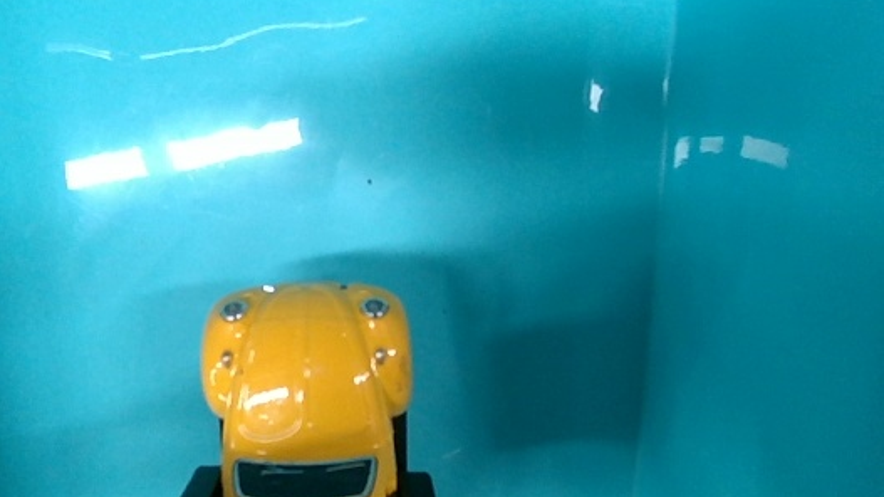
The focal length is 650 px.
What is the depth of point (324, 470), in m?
0.137
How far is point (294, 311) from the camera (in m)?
0.151
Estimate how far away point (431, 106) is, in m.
0.186
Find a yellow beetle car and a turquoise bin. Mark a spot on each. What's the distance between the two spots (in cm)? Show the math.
Yellow beetle car: at (302, 454), depth ≈ 13.8 cm
Turquoise bin: at (750, 311), depth ≈ 16.9 cm
Gap in the image plane ≈ 11.8 cm
Depth gap = 16.9 − 13.8 = 3.1 cm
Distance = √(gap in the image plane² + depth gap²) = √(11.8² + 3.1²) = 12.2 cm
